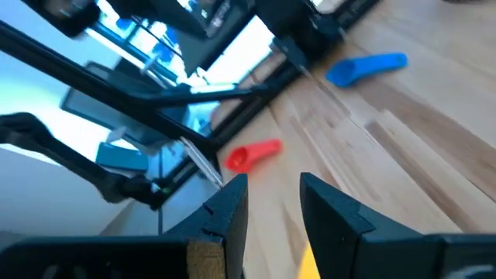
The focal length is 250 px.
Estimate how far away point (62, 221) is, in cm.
290.6
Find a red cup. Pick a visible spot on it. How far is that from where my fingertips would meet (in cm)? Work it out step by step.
Where the fingertips would meet: pixel (277, 183), depth ≈ 10.9 cm
Red cup: pixel (246, 154), depth ≈ 55.6 cm
Ahead = object depth - fingertip depth = 55.6 - 10.9 = 44.7 cm
Right of the fingertips ≈ -2.3 cm
Down from the fingertips ≈ 1.3 cm
Distance = √(ahead² + right² + down²) = √(44.7² + (-2.3)² + 1.3²) = 44.8 cm
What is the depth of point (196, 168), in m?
0.715
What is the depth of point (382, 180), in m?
0.358
